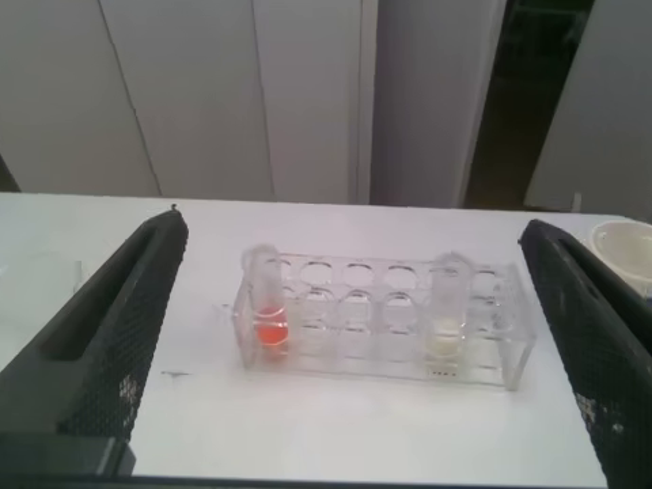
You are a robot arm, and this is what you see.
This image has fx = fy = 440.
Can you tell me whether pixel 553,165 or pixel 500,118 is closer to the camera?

Pixel 553,165.

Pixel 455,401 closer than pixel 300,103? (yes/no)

Yes.

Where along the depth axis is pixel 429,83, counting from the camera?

42.6 inches.

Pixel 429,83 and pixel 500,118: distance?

48.8 inches.

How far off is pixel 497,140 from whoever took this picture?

79.3 inches.

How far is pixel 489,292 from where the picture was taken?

15.1 inches.

